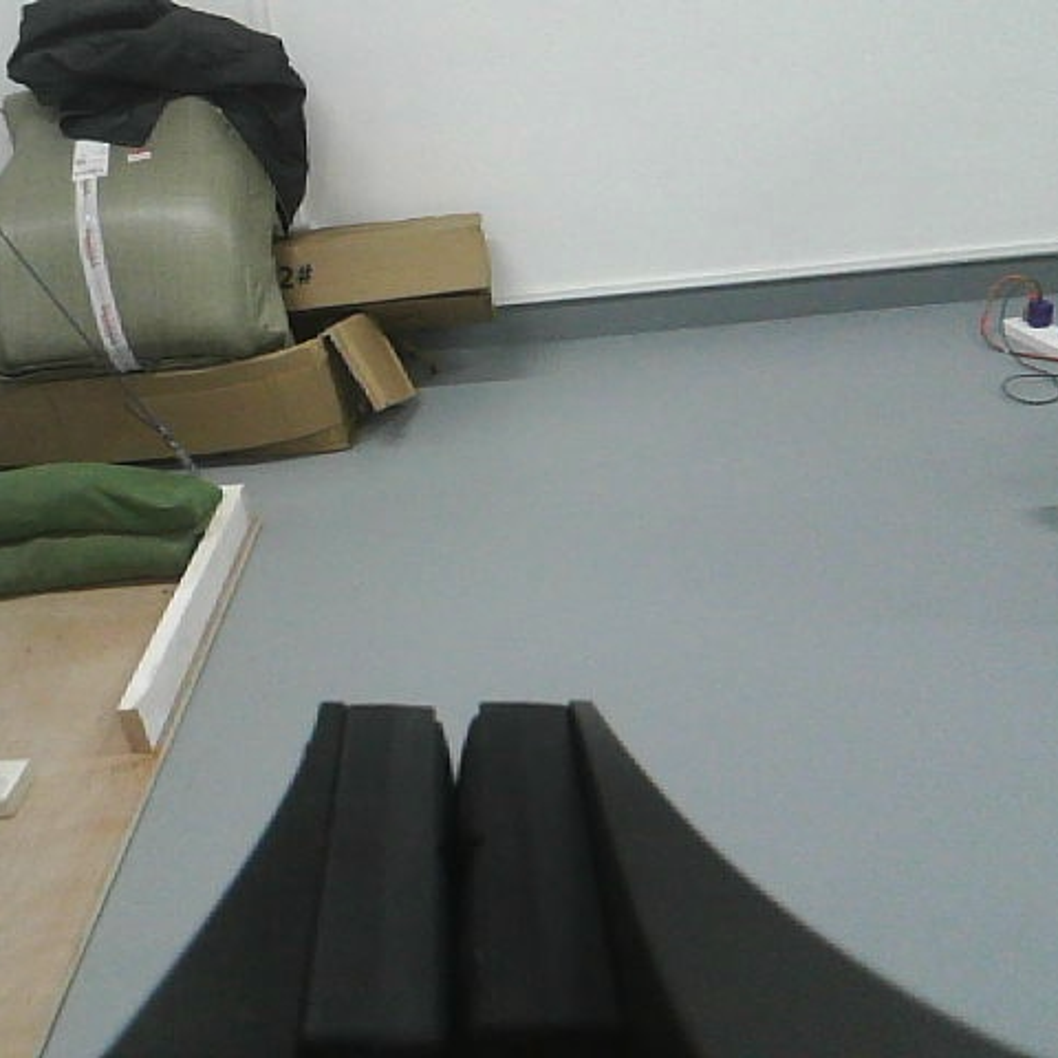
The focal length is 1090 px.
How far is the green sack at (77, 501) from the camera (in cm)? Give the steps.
Physical span ≈ 12.0 cm
Endpoints: (76, 464), (79, 533)
Apparent span = √((79 − 76)² + (533 − 464)²) = 69 px
Distance = focal length × physical span / apparent span = 1090 × 12.0 / 69 = 189.6 cm
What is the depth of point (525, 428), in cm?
233.6
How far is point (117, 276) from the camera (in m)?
2.15
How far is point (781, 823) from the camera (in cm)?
128.8
